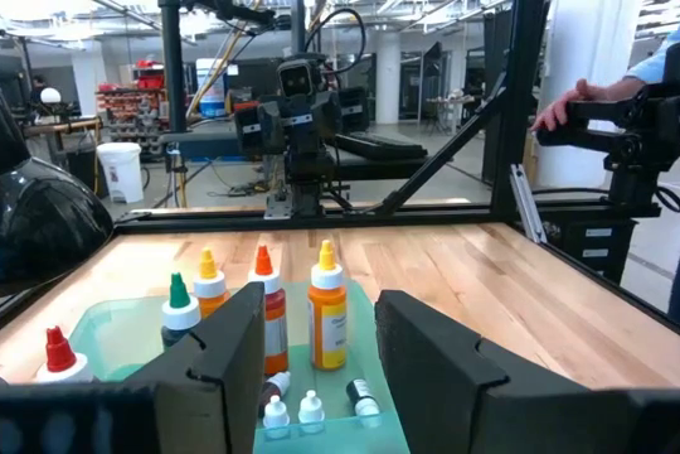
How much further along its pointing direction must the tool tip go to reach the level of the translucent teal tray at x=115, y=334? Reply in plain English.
Looking down the gripper's axis, the fingertips are behind the translucent teal tray at x=115, y=334 by 22.5 cm.
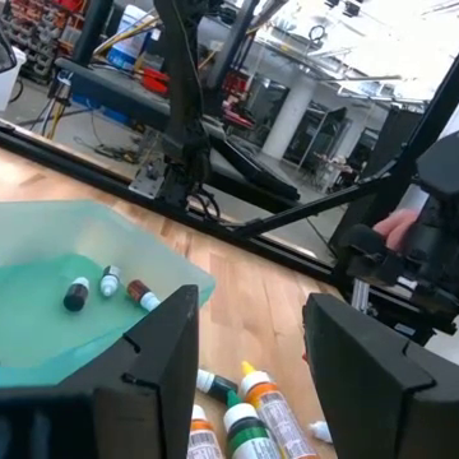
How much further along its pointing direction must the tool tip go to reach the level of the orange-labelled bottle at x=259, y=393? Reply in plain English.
Looking down the gripper's axis, the fingertips are behind the orange-labelled bottle at x=259, y=393 by 17.7 cm.
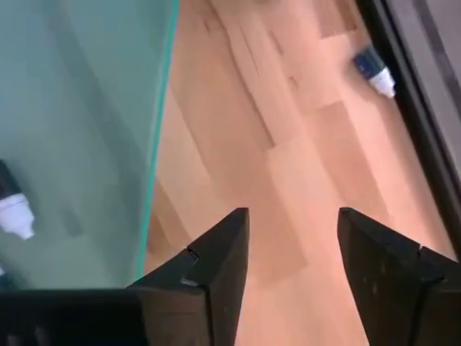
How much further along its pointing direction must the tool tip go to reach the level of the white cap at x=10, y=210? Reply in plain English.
Looking down the gripper's axis, the fingertips are behind the white cap at x=10, y=210 by 7.1 cm.
